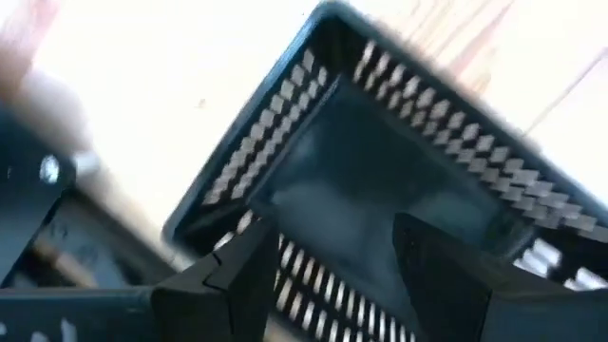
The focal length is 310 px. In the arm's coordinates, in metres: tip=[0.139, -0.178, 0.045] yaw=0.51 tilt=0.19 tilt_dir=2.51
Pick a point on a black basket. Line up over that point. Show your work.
Black basket: at (357, 142)
Going straight down, the gripper lands at: (334, 191)
Gap right in the image: about 0.011 m
Gap up in the image: about 0.026 m
Image right, in the arm's axes = (cos(yaw), sin(yaw)) = (cos(0.51), sin(0.51)) = (0.873, 0.488)
Image up, in the arm's axes = (-sin(yaw), cos(yaw)) = (-0.488, 0.873)
Move = gap right * image right + gap up * image up = 0.011 * (0.873, 0.488) + 0.026 * (-0.488, 0.873) = (-0.003, 0.028) m
New position = tip + move = (0.139, -0.178) + (-0.003, 0.028) = (0.136, -0.150) m
Distance to move = sqrt((-0.003)^2 + 0.028^2) = 0.028 m
Lined up already (within 0.02 m)? 0.028 >= 0.02, so no
